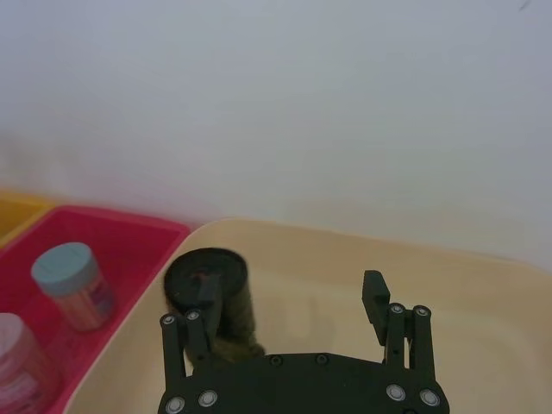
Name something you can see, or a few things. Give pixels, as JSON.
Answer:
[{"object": "bag", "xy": [208, 280]}]

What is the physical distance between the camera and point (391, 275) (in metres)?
0.30

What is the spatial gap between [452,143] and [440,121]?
0.02 m

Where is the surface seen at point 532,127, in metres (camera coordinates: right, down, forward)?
(0.153, -0.047, 0.198)

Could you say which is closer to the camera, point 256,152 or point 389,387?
point 389,387

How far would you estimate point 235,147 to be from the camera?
0.29 metres

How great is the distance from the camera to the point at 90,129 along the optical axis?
0.35 m

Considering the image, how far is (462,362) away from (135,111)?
0.35 m

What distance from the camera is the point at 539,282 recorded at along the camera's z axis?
0.25 meters

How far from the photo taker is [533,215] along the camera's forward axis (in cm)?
23.6

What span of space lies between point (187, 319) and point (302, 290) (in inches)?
7.97

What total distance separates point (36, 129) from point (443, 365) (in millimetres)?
466

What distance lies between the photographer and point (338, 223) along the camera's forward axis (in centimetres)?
30.0

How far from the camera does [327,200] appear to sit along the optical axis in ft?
0.95

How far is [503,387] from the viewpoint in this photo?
0.25 meters

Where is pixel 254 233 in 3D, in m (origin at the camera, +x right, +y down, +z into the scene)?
(-0.018, 0.024, 0.319)

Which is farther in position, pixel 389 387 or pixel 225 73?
pixel 225 73

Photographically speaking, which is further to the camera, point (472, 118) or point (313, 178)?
point (313, 178)
